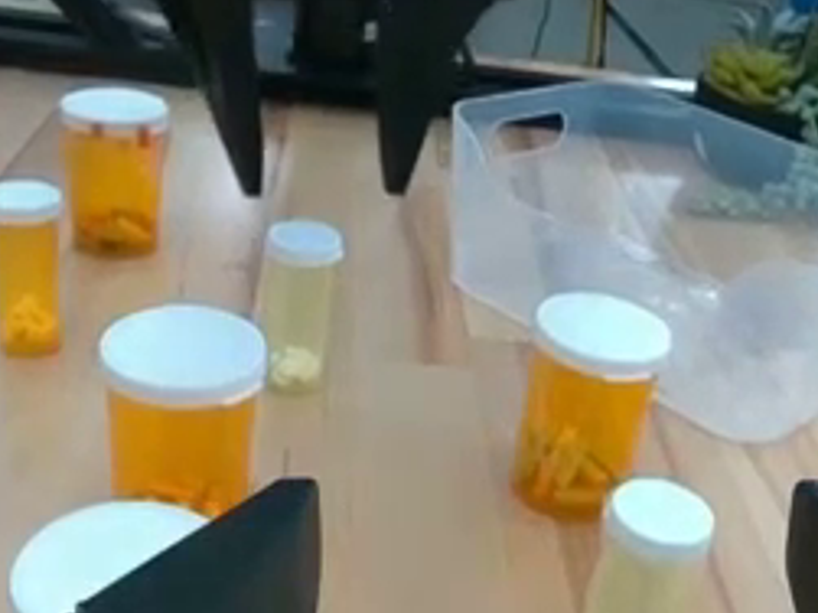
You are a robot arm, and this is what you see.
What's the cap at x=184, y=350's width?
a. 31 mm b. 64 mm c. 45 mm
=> c. 45 mm
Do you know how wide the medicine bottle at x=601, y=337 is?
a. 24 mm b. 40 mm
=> b. 40 mm
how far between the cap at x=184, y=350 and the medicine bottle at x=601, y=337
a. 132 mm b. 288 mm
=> a. 132 mm
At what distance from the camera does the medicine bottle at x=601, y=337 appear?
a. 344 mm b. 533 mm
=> a. 344 mm
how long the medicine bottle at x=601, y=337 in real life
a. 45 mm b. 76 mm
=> b. 76 mm
